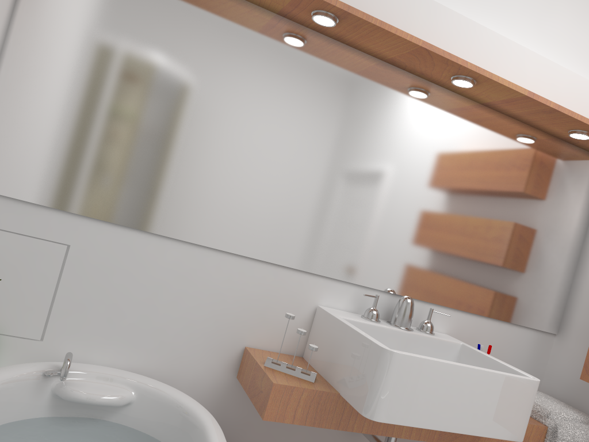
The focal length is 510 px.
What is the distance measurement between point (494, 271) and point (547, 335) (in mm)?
484

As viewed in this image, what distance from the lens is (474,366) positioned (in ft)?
5.44

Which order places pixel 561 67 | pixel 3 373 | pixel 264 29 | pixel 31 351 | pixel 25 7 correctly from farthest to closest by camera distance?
pixel 561 67 > pixel 264 29 > pixel 31 351 > pixel 25 7 > pixel 3 373

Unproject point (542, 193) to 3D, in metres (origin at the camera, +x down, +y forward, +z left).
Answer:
(-0.13, 2.36, -1.15)

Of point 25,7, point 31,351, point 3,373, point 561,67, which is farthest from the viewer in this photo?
point 561,67

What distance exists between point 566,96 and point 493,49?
1.41ft

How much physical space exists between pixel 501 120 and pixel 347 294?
1032 mm

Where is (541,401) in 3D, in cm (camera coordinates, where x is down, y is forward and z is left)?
(77, 219, -106)

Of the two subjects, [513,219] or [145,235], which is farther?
[513,219]

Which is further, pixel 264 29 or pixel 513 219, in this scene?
pixel 513 219

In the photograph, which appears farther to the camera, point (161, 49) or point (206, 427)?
point (161, 49)

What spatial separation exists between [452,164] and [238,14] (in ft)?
3.51

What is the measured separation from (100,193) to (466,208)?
58.9 inches

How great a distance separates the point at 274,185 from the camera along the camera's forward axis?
1.92m

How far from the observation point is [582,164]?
95.8 inches

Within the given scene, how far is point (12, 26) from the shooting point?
62.2 inches

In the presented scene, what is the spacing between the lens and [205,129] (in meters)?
1.81

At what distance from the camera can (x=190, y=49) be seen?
69.5 inches

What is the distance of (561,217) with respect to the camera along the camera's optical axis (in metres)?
2.42

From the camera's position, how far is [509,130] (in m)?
2.27

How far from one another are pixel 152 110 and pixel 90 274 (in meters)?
0.60

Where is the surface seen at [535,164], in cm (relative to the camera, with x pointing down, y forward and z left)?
(-26, 234, -110)

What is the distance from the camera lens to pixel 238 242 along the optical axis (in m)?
1.89
